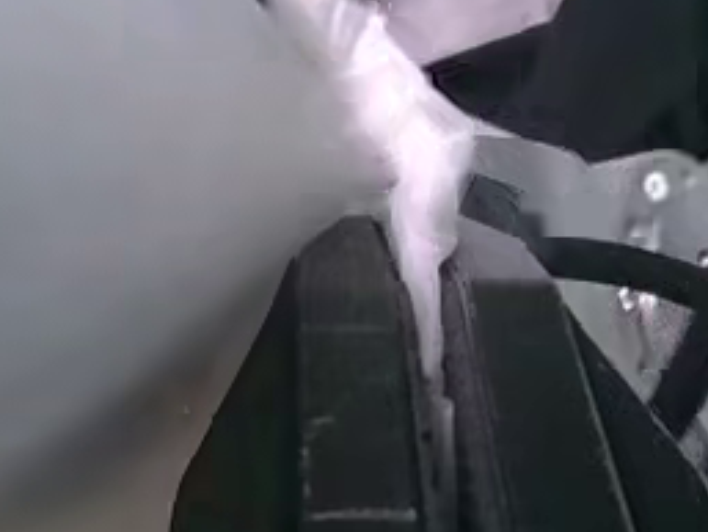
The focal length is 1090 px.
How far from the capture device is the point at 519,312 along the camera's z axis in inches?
3.00

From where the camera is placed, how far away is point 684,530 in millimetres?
67

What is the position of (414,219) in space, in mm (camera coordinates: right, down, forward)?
(4, -4, 82)

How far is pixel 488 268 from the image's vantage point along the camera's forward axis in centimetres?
8.0

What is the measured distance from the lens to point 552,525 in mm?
64

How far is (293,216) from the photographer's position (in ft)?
0.28

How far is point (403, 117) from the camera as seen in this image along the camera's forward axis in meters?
0.09

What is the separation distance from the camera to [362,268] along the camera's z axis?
7.8 cm

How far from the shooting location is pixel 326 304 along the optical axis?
0.248ft

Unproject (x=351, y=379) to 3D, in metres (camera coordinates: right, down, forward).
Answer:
(0.000, 0.007, 0.071)

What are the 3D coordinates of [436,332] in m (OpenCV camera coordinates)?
(0.006, 0.005, 0.078)

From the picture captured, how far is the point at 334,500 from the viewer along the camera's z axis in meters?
0.06
